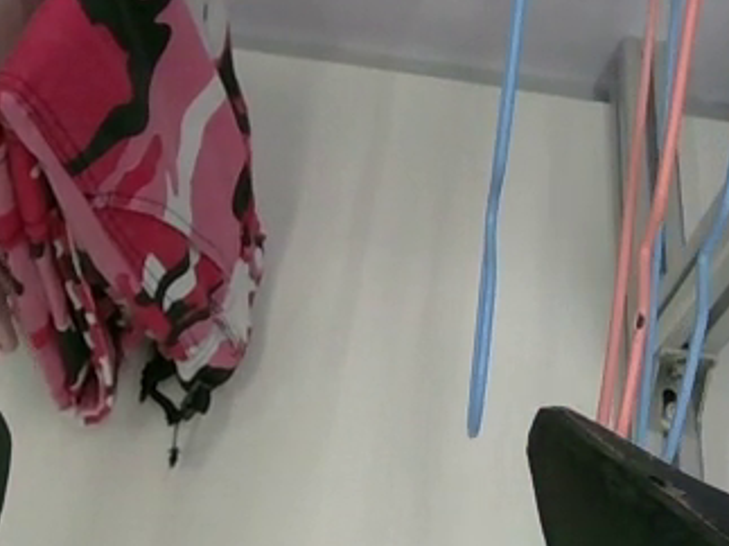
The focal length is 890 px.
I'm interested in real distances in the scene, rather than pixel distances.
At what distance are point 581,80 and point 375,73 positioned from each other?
0.584ft

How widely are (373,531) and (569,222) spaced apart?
0.295 metres

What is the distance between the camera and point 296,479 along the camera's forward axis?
57.7 centimetres

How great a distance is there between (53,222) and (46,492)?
0.222 metres

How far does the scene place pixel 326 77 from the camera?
779 mm

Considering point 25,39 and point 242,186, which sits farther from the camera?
point 242,186

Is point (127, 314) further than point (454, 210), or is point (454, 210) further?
point (454, 210)

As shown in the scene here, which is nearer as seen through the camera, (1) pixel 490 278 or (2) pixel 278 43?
(1) pixel 490 278

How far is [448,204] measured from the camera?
712mm

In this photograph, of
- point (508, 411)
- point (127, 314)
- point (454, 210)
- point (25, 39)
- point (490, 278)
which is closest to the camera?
point (25, 39)

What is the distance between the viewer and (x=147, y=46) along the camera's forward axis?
448mm

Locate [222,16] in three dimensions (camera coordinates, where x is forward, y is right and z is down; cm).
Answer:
(55.3, -9.0, -16.0)

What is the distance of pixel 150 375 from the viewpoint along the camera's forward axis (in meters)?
0.590

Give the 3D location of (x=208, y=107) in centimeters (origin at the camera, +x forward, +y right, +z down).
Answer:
(52.0, -9.3, -9.8)

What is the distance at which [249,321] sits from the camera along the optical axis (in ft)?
1.990

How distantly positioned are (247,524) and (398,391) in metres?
0.139

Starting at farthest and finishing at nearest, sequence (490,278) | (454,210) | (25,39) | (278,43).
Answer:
1. (278,43)
2. (454,210)
3. (490,278)
4. (25,39)

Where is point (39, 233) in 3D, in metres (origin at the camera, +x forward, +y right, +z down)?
(0.423, -0.160, -0.019)

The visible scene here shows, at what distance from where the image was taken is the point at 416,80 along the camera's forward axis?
30.87 inches

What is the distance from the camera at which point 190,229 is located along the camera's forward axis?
499 mm

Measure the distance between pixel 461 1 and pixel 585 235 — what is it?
0.224 meters

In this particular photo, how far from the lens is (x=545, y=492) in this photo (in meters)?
0.146
